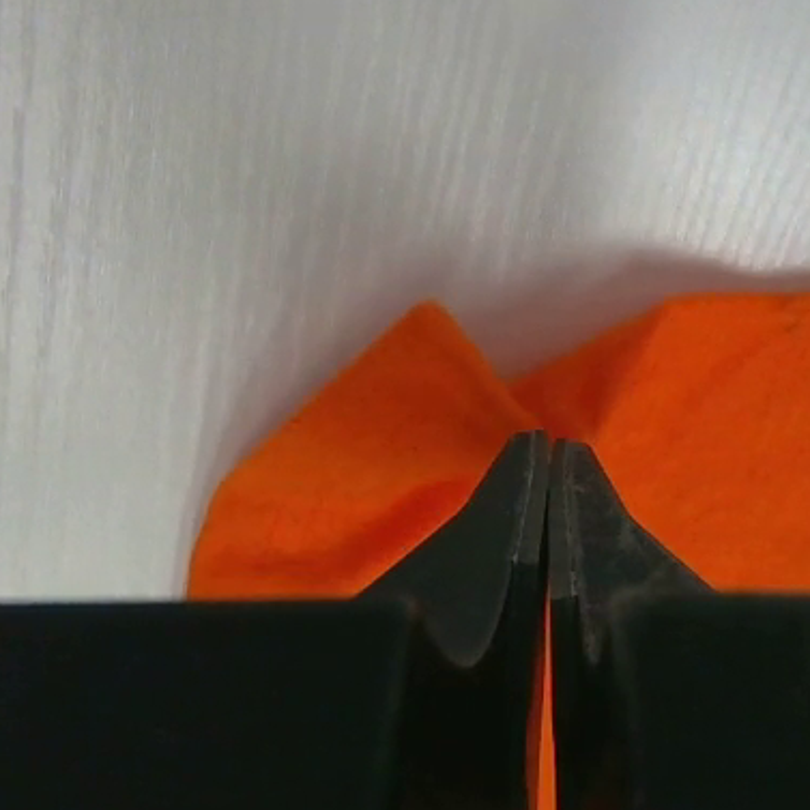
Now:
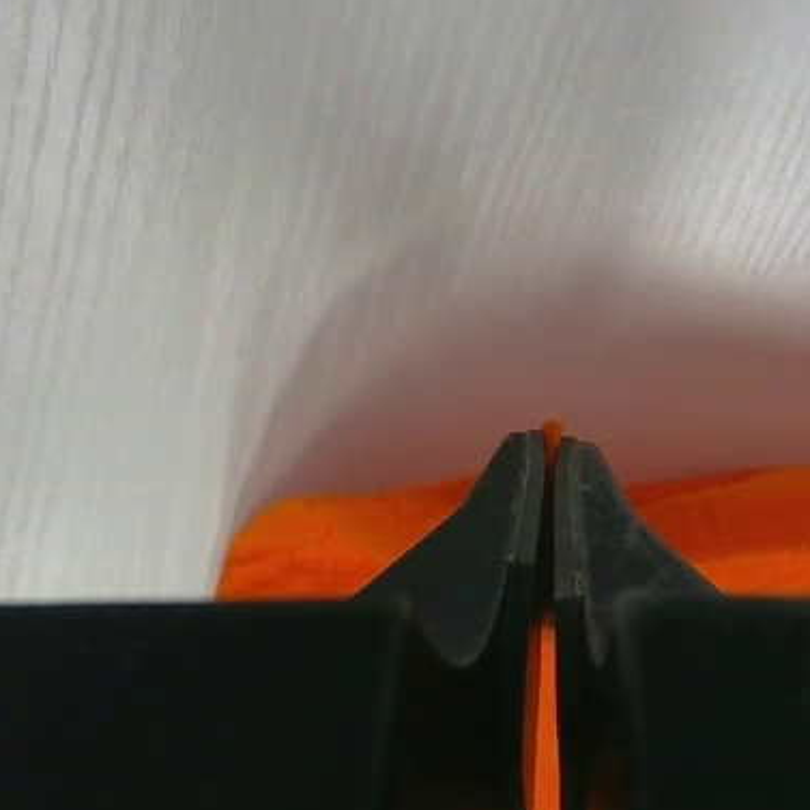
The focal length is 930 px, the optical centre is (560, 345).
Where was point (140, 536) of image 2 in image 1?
hidden
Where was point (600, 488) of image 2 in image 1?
on the gripper
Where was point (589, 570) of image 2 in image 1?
on the gripper
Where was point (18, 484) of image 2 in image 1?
out of view
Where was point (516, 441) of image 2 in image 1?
on the gripper
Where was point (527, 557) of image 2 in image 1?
on the gripper
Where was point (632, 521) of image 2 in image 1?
on the gripper
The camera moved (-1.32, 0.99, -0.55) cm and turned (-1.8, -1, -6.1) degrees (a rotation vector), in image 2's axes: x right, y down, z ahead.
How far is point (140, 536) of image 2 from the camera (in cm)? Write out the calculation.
In image 1: hidden, so can't triangulate
Depth by eye ~ 20.9 cm
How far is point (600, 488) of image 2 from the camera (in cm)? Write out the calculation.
In image 1: it moves with the camera, so can't triangulate
Depth by eye ~ 11.7 cm
